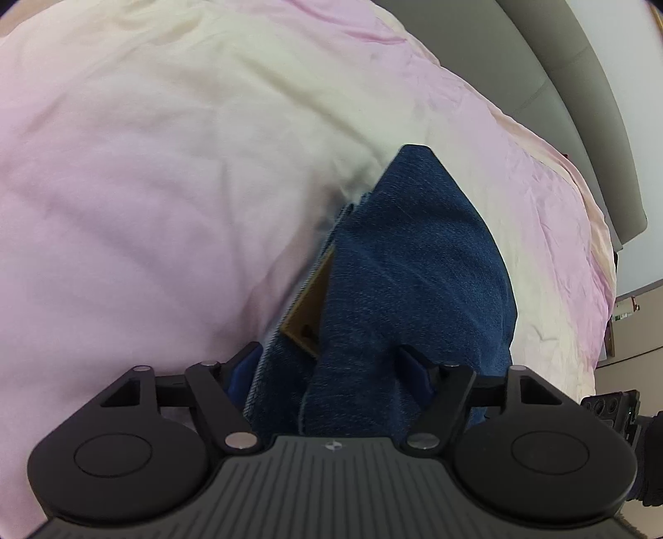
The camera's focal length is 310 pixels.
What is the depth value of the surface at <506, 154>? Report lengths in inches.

21.3 inches from the camera.

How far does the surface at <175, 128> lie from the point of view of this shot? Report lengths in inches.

Maybe 4.5 inches.

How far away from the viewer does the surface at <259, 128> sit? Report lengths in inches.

The camera is 5.9 inches from the surface at <259, 128>.

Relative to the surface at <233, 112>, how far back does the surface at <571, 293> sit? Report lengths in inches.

20.6 inches farther.

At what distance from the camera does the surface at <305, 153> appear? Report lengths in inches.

I'd estimate 6.6 inches.

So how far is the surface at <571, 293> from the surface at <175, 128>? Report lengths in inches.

It comes to 35.9 inches.

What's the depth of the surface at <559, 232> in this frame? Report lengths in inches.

I'd say 24.6 inches.

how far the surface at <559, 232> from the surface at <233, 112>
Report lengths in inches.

roughly 31.0 inches

